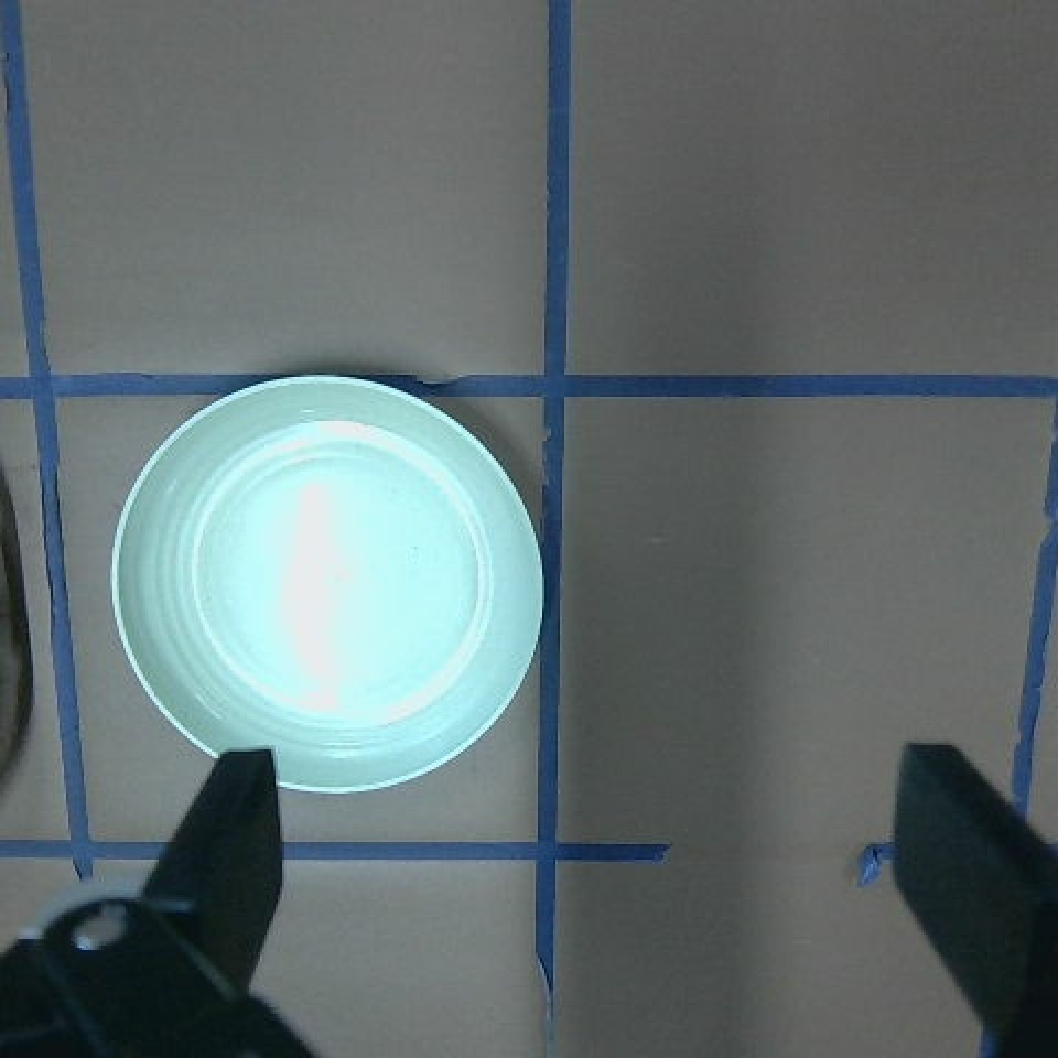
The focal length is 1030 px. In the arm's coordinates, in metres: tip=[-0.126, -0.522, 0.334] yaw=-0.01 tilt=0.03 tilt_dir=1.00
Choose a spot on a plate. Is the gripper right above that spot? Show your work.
Plate: at (329, 571)
Where the gripper would land: (539, 483)
Offset right in the picture ≈ -0.100 m
Offset up in the picture ≈ -0.040 m
Picture right, in the arm's axes = (cos(yaw), sin(yaw)) = (cos(-0.01), sin(-0.01)) = (1.000, -0.010)
Picture up, in the arm's axes = (-sin(yaw), cos(yaw)) = (0.010, 1.000)
Move = offset right * picture right + offset up * picture up = -0.100 * (1.000, -0.010) + (-0.040) * (0.010, 1.000) = (-0.100, -0.039) m
New position = tip + move = (-0.126, -0.522) + (-0.100, -0.039) = (-0.226, -0.561) m
Distance to move = sqrt((-0.100)^2 + (-0.039)^2) = 0.107 m
Lined up (within 0.02 m)? 0.107 >= 0.02, so no
